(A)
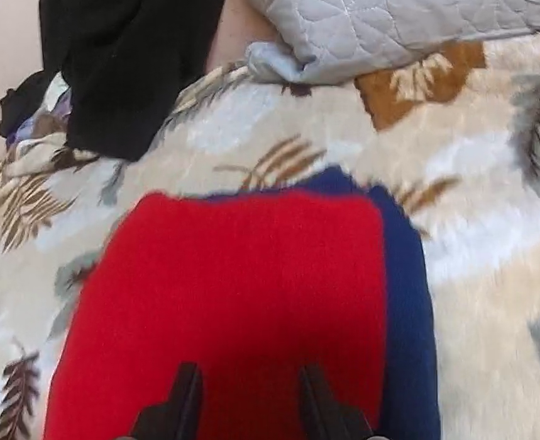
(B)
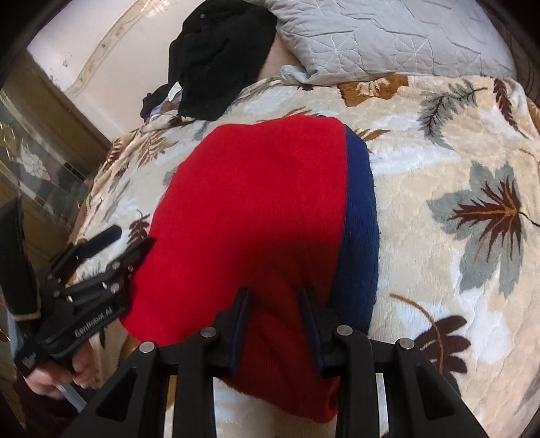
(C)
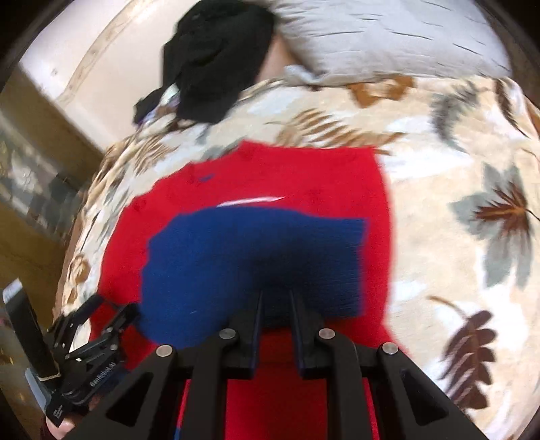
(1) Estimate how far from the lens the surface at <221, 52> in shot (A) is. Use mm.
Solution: About 473 mm.
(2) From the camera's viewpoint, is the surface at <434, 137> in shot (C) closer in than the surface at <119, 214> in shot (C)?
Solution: yes
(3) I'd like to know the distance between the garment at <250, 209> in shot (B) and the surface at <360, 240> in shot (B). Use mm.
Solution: About 75 mm.
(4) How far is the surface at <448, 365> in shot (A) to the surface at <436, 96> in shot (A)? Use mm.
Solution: ~206 mm
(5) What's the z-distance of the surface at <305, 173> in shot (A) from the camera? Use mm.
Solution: Its depth is about 287 mm.
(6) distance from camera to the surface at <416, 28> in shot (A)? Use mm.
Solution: The depth is 282 mm.
